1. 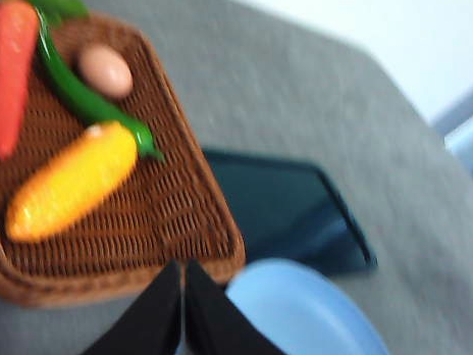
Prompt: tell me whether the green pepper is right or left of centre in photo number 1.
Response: left

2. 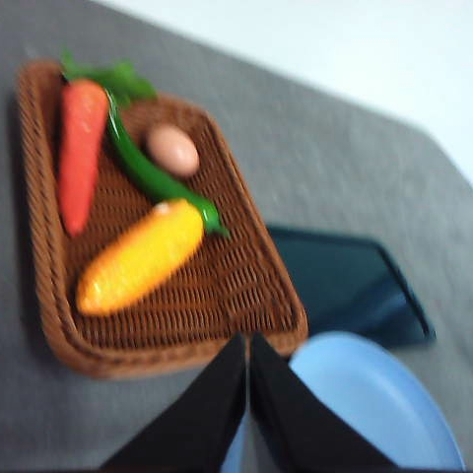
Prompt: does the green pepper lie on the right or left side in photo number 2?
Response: left

